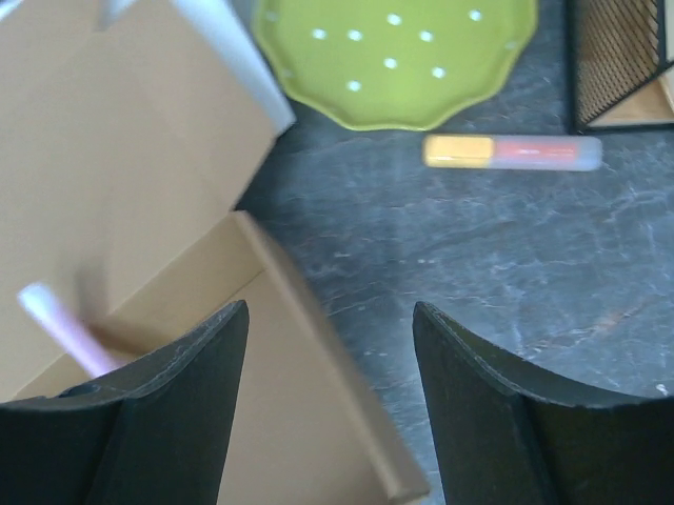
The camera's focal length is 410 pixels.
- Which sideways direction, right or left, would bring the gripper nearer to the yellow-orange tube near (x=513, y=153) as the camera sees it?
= right
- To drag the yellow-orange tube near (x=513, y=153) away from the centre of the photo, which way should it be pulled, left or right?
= right
